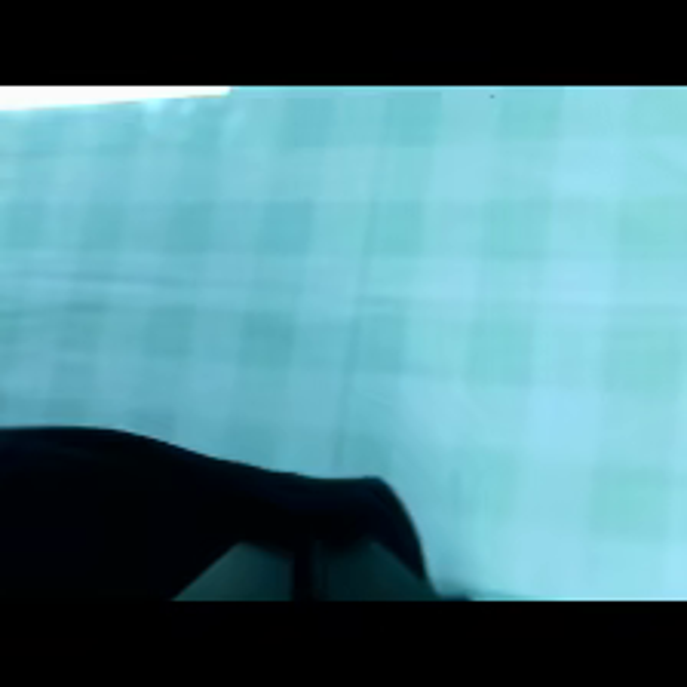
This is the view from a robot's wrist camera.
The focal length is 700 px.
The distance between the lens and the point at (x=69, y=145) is 0.577 m.
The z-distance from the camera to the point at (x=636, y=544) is 0.394 m.
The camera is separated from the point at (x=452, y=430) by 0.440 m.
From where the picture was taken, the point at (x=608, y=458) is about 0.407 m away.
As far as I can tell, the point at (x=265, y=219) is 0.506 m from the camera.
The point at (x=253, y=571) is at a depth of 0.143 m.
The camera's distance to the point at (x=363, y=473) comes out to 0.455 m.
